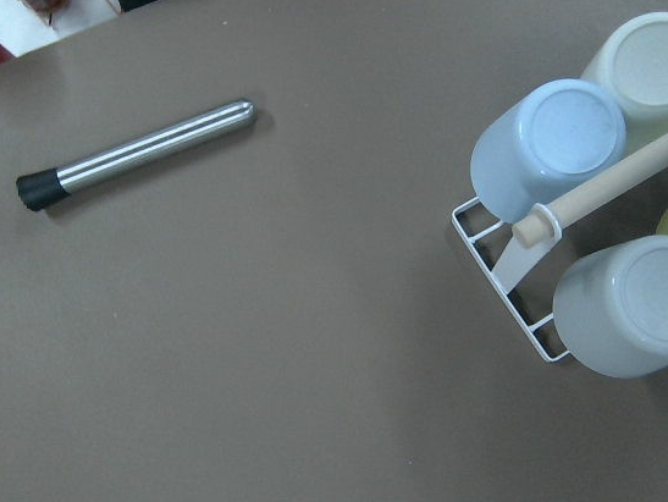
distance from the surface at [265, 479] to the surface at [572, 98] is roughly 0.33 m
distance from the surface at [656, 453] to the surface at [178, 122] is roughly 0.45 m
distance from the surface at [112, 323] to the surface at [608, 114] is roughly 0.39 m
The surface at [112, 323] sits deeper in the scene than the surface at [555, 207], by 0.21 m.
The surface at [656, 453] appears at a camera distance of 0.38 m.
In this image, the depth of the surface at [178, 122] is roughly 0.50 m.
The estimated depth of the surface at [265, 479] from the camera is 0.42 m.
